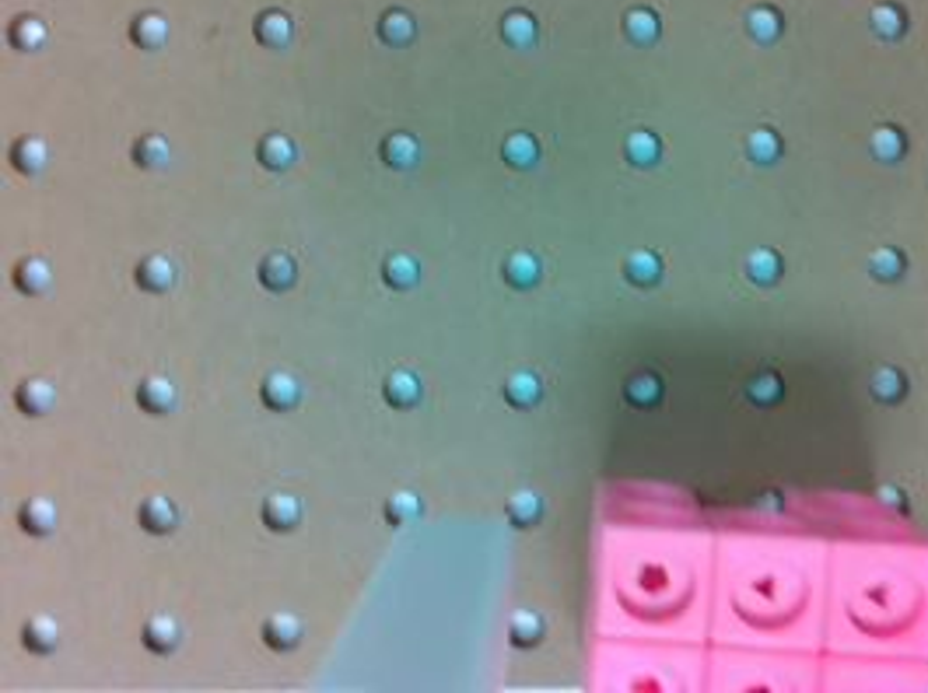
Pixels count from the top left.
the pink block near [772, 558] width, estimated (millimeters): 19
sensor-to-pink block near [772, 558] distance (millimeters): 185
